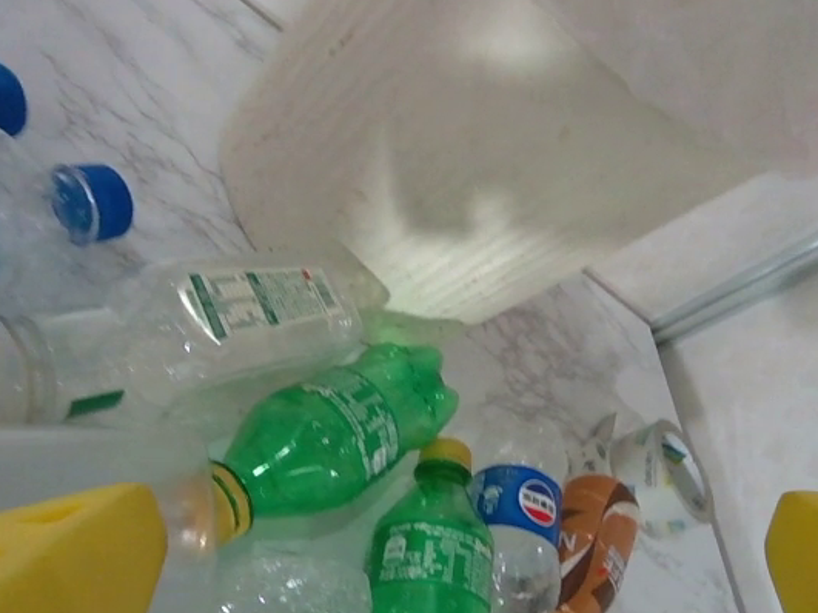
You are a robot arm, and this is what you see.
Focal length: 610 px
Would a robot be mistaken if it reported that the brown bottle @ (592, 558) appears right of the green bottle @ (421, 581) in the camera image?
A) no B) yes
A
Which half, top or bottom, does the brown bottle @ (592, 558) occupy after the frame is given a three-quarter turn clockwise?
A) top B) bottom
A
